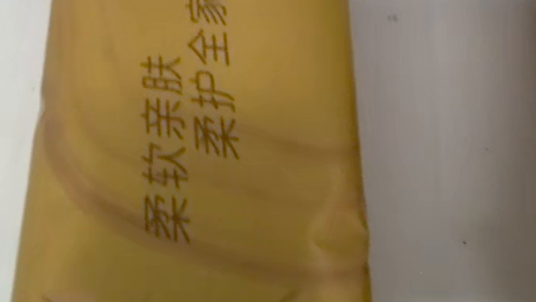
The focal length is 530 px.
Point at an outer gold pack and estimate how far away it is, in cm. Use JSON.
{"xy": [196, 180], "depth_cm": 11.7}
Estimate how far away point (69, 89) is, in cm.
13.3
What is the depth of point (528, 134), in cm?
18.9
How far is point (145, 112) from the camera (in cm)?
12.4
